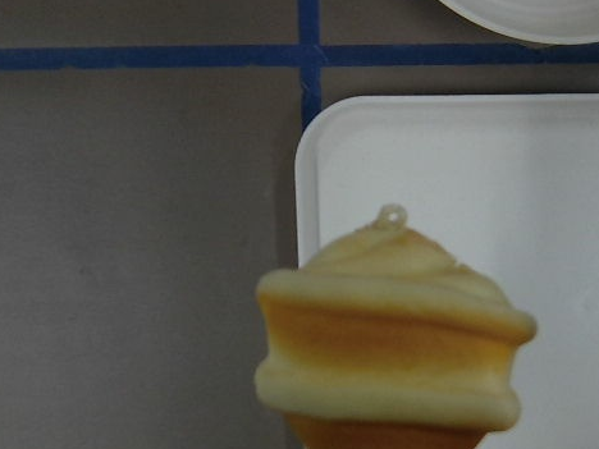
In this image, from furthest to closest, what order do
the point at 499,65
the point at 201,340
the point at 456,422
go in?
the point at 201,340
the point at 499,65
the point at 456,422

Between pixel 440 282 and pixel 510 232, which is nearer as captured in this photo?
pixel 440 282

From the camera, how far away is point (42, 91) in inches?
11.74

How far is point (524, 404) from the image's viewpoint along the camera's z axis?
0.320 metres

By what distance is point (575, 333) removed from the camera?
0.313m

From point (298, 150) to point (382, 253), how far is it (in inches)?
6.81

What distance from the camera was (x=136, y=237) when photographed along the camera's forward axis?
12.19 inches

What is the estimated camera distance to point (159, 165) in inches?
11.94

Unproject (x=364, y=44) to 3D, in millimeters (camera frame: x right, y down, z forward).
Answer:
(32, -88, 292)

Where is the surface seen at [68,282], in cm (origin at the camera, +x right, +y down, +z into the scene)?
(-11.9, 3.0, 31.4)

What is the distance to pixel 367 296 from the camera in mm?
113

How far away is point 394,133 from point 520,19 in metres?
0.078

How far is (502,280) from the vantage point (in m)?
0.309

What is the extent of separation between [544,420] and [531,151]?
150mm

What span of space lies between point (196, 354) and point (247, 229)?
7.4cm

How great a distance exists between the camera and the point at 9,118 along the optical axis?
0.986 feet

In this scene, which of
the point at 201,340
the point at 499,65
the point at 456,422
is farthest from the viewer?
the point at 201,340

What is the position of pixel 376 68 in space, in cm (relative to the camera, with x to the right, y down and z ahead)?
(3.8, -7.6, 29.4)

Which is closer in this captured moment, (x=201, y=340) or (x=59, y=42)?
(x=59, y=42)

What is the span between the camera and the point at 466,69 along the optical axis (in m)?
0.293

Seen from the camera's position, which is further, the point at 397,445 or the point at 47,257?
the point at 47,257

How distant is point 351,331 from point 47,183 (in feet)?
0.783

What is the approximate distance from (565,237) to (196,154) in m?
0.195
